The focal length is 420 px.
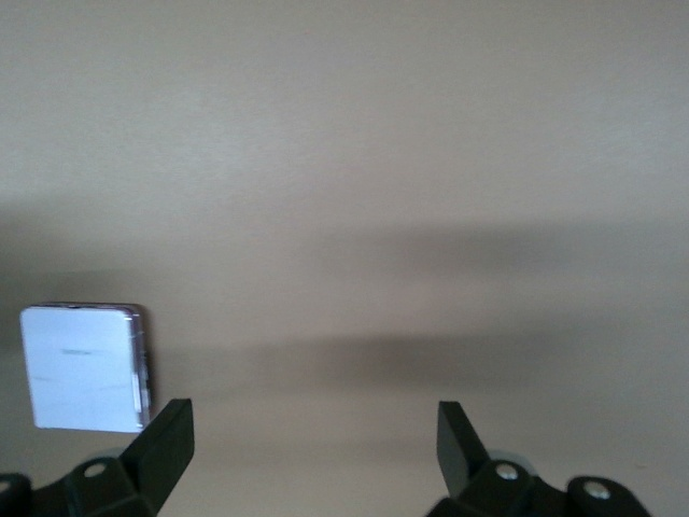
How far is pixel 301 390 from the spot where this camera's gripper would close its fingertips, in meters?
0.123

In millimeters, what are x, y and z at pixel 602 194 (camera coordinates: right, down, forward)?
(157, -40, 254)

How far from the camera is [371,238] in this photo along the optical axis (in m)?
0.264

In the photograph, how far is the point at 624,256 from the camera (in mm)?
259

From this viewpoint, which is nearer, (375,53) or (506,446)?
(375,53)

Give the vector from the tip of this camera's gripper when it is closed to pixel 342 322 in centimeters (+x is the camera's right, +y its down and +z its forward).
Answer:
(0.8, -1.9, 11.0)

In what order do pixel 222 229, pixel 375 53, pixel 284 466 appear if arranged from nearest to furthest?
pixel 375 53 < pixel 222 229 < pixel 284 466

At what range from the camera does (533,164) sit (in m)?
0.253

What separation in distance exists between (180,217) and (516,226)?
213 millimetres

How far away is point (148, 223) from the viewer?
269 millimetres

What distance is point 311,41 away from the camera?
248 mm

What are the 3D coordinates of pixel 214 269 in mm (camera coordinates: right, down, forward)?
(-86, 6, 272)

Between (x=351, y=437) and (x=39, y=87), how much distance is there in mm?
303

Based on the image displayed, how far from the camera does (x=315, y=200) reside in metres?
0.262

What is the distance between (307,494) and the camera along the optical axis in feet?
0.966

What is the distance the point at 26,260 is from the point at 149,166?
0.353 ft

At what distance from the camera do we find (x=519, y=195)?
0.841ft

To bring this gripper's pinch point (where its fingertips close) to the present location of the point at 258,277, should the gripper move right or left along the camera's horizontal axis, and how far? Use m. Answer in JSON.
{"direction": "left", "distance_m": 0.047}

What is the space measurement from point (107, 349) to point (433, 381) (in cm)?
21.3

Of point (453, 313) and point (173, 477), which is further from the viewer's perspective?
point (453, 313)

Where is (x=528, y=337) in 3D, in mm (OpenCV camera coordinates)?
(118, 50, 270)

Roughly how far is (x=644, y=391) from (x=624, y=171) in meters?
0.145

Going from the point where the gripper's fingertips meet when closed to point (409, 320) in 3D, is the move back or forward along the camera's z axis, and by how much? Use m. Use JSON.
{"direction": "forward", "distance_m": 0.108}

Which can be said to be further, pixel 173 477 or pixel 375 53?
pixel 375 53

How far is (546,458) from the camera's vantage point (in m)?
0.282

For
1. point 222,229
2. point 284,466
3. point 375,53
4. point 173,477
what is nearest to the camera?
point 173,477

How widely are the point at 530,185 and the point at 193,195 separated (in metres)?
0.211
